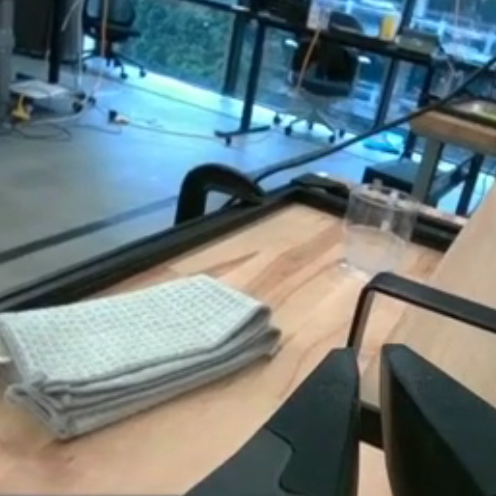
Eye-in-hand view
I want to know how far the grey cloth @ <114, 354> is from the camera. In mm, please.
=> The camera is 381 mm from the grey cloth @ <114, 354>.
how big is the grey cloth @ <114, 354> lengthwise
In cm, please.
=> I'd guess 17.6 cm.
